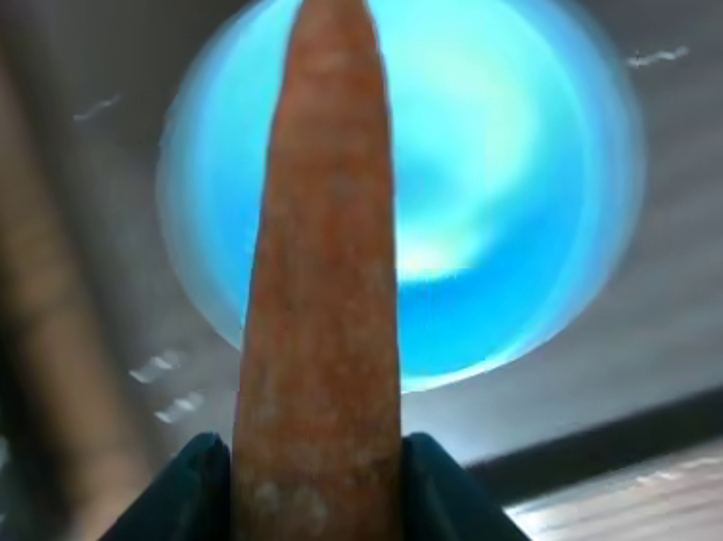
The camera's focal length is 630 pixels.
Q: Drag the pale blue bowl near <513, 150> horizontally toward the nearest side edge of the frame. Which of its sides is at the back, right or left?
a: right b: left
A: b
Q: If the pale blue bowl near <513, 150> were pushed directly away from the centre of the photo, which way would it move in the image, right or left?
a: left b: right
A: b
